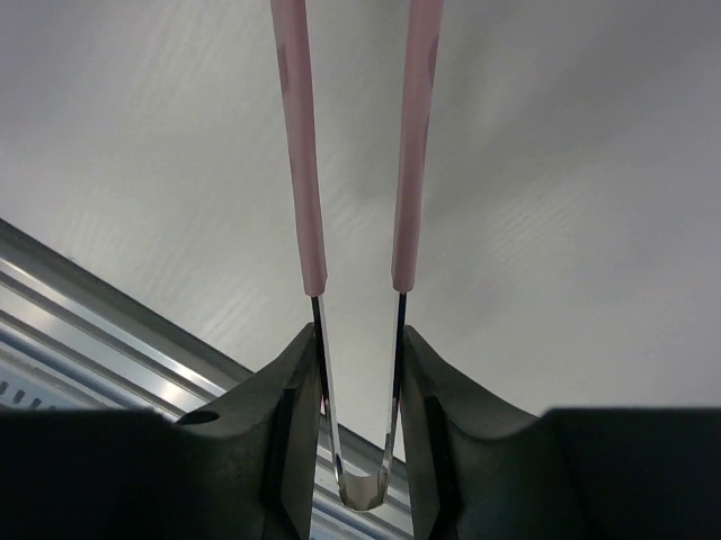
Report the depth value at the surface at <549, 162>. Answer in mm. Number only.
171
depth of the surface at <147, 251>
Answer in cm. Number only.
21.4
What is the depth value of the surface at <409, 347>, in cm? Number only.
11.9
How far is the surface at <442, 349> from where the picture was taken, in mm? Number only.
232
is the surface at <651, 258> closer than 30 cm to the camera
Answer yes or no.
yes
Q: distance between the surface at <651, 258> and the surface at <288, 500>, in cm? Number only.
18.4
